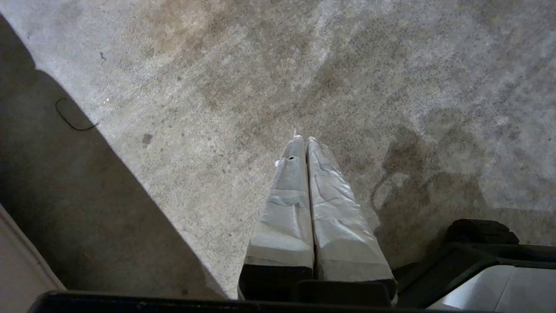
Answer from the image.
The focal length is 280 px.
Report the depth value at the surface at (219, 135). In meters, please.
0.569 meters

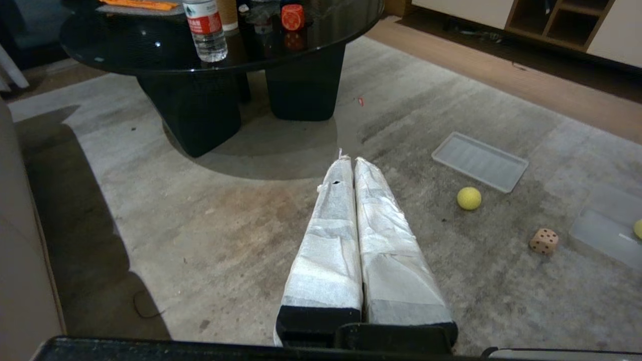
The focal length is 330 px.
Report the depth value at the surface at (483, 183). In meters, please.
1.032 meters

